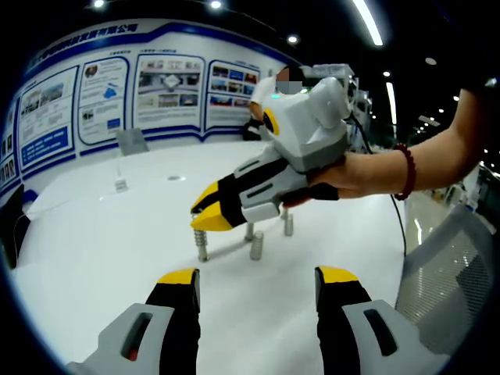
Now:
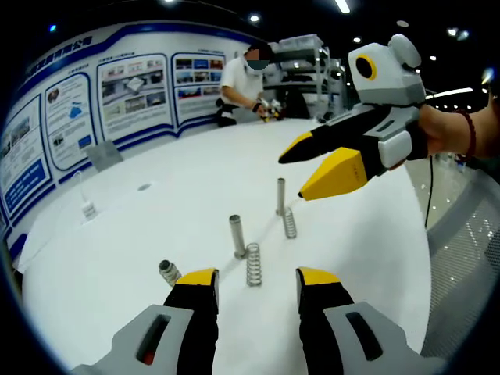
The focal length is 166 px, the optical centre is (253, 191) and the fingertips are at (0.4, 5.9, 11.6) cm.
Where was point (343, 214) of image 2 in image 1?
[332, 225]
